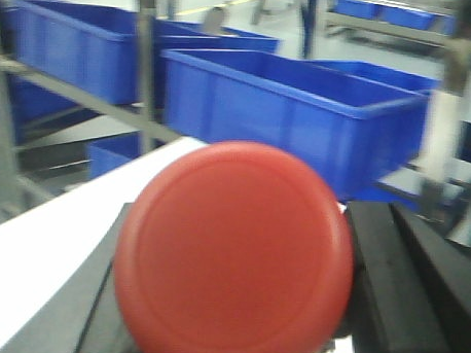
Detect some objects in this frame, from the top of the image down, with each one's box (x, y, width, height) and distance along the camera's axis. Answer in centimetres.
blue plastic bin: [162, 50, 266, 149], 84.6 cm
blue plastic bin: [310, 61, 128, 99], 106.6 cm
blue plastic bin: [87, 133, 54, 46], 151.7 cm

